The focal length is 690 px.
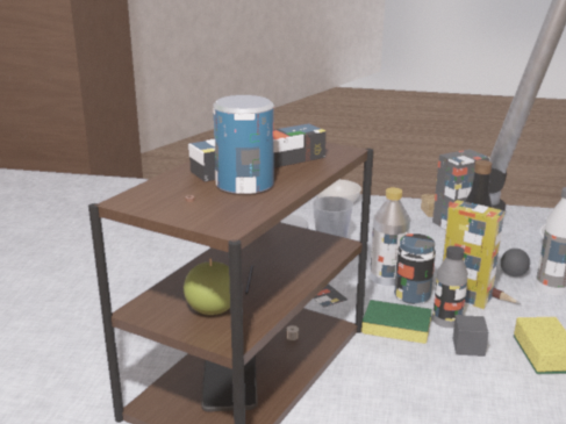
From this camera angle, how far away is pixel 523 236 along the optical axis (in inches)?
59.32

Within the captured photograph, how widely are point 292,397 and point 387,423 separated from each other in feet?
0.456

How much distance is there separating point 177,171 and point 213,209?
0.143 m

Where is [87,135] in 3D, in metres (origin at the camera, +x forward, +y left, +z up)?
(2.048, 0.571, 0.224)

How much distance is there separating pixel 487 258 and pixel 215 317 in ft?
1.761

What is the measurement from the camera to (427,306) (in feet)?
4.054

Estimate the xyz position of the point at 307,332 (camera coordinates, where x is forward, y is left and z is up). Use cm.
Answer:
(113.1, -4.0, -19.9)

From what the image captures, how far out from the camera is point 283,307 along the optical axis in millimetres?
912

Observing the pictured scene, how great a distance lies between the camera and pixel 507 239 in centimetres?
149.0

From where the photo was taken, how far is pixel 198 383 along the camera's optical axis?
3.310 ft

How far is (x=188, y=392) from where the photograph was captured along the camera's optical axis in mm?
992

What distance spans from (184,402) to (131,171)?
153.7cm

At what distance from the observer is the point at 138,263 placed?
54.56 inches

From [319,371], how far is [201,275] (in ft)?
0.927

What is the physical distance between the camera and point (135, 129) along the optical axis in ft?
7.898

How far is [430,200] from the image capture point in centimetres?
160.1

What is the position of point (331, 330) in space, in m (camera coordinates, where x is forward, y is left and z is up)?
(1.137, -0.081, -0.197)
